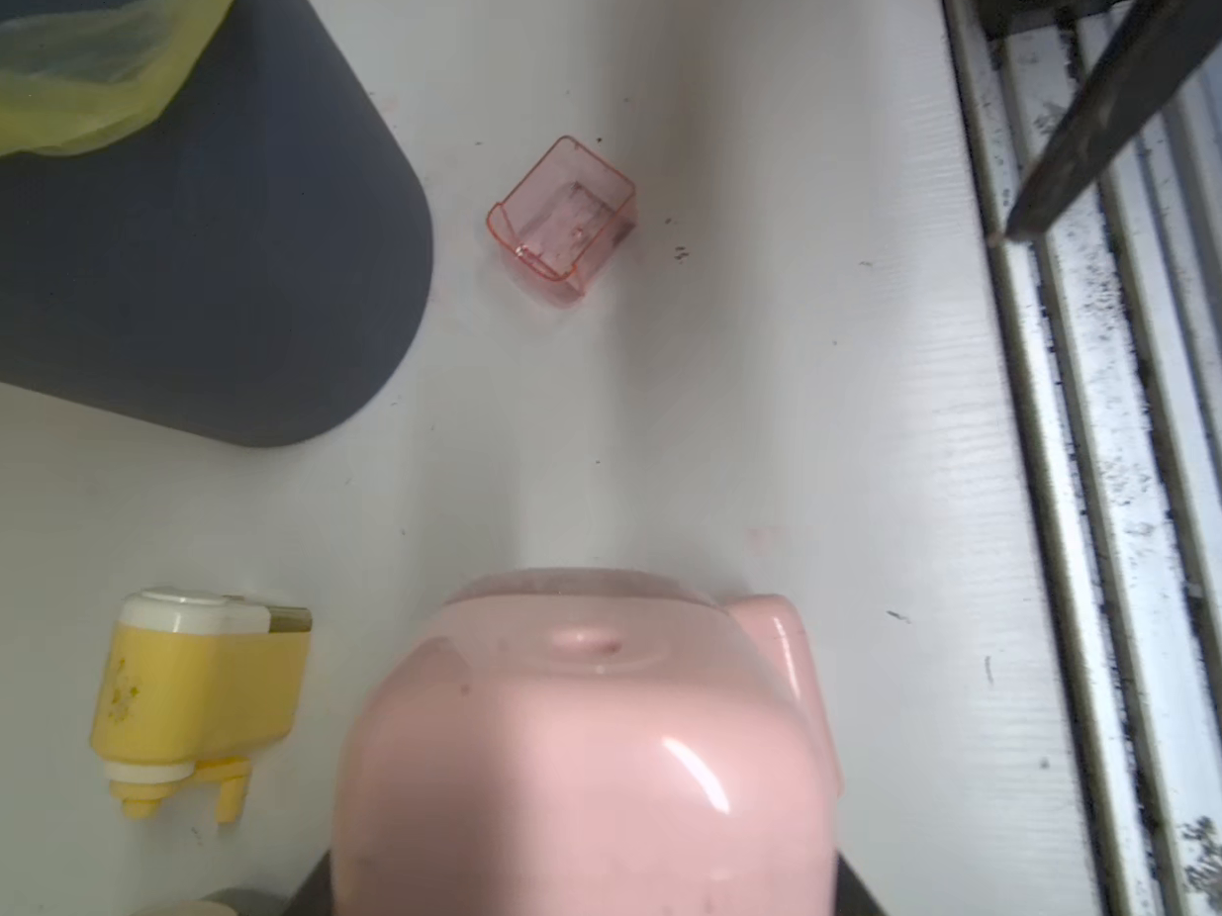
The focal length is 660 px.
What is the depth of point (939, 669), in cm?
27.5
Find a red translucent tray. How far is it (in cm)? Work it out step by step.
Location: (561, 216)
Endpoints: (518, 276), (609, 162)
Size in pixels = √((609 − 518)² + (276 − 162)²) = 146 px
Physical size ≈ 7.4 cm
Depth = focal length × physical size / size in pixels = 660 × 7.4 / 146 = 33.5 cm
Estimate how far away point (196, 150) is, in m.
0.202
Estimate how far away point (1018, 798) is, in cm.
26.1
